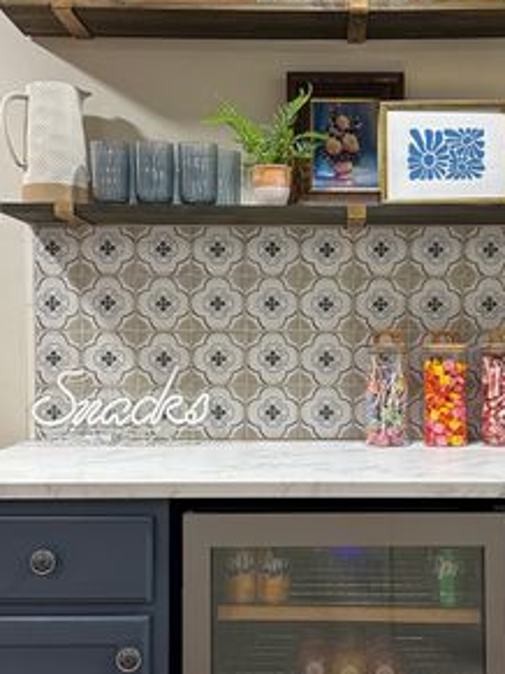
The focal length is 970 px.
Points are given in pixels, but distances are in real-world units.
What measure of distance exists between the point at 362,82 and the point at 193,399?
36.3 inches

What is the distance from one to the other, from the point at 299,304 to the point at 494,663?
1.06m

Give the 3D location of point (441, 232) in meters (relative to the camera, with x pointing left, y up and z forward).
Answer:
(-0.49, 0.27, 2.48)

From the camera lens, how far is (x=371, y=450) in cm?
226

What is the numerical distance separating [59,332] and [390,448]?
0.91 metres

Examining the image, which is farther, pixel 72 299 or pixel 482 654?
pixel 72 299

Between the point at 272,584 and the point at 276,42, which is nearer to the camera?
the point at 272,584

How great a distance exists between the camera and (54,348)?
255 centimetres

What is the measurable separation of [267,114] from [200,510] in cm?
114

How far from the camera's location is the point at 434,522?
1783mm

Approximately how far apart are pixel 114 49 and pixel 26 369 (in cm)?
86

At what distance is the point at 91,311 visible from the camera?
2.54 metres

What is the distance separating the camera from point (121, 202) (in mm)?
2343

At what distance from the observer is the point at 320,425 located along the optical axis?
97.7 inches

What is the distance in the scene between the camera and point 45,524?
72.6 inches

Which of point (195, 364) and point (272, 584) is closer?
point (272, 584)

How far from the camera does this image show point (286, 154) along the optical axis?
2330 millimetres

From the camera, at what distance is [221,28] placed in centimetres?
243

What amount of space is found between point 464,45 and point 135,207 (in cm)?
96

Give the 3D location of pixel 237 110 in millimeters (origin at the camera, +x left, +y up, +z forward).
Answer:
(36, 585, 2522)

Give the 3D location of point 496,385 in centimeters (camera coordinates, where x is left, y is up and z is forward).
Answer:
(-59, -12, 230)
